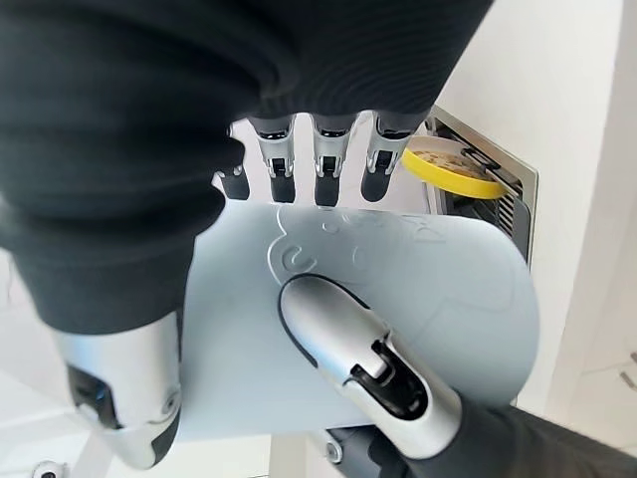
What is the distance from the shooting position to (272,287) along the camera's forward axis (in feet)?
0.339

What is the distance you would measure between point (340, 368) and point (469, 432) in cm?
4.1

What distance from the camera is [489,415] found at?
3.73 inches

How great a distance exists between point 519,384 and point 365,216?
0.091 m

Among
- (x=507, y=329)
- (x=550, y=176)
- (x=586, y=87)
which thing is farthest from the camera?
(x=550, y=176)

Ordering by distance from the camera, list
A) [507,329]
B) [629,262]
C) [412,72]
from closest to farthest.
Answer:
[412,72] < [507,329] < [629,262]

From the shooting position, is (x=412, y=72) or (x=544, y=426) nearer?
(x=412, y=72)

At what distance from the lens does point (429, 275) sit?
0.122 metres

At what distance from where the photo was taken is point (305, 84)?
0.072 metres

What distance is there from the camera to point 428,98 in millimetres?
87

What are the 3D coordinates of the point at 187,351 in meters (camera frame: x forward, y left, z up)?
(0.096, 0.035, -0.029)

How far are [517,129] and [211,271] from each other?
383 mm

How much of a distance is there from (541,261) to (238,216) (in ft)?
1.253

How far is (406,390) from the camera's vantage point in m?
0.088

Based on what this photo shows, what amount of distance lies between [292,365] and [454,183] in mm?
449

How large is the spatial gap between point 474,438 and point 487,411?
11 millimetres

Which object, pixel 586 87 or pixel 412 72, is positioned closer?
pixel 412 72

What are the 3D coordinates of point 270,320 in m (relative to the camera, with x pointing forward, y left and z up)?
(0.101, 0.010, -0.021)

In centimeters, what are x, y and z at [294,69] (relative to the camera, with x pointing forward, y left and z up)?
(6.4, 0.2, 3.8)

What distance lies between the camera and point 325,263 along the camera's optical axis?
110 mm

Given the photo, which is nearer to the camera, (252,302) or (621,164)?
(252,302)

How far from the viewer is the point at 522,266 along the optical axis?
128 mm

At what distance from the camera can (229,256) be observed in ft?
0.342
